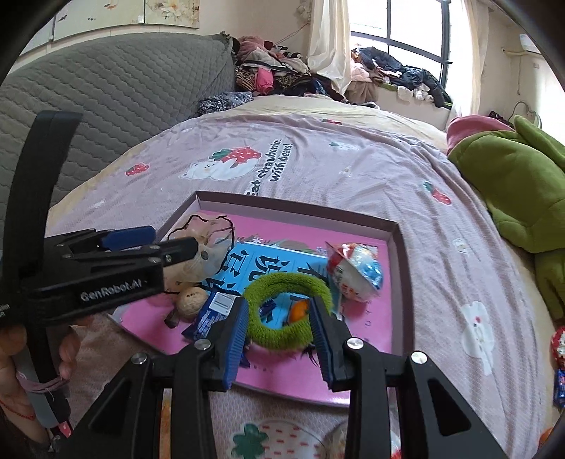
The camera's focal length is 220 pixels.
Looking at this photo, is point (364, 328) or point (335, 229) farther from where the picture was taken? point (335, 229)
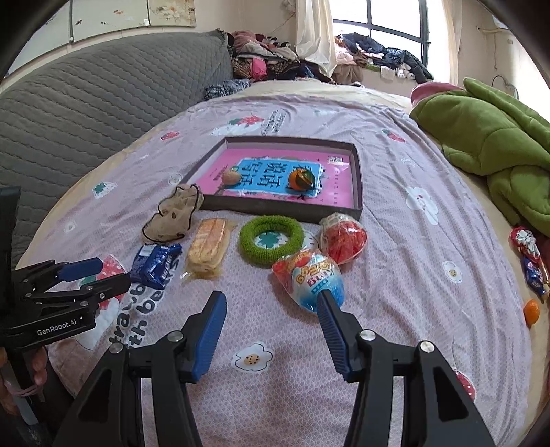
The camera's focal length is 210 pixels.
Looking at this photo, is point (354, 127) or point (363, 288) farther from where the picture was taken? point (354, 127)
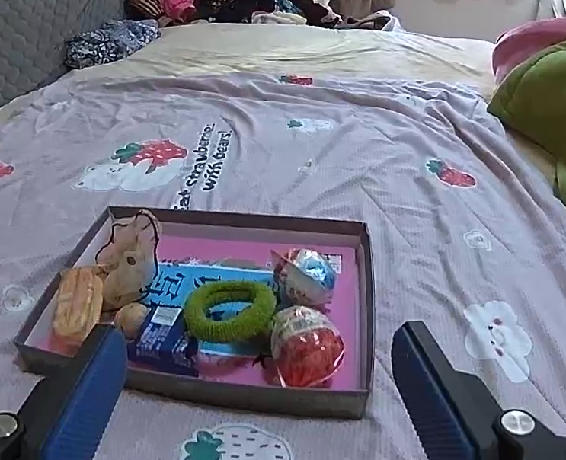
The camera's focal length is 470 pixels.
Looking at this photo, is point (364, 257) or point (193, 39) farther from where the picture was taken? point (193, 39)
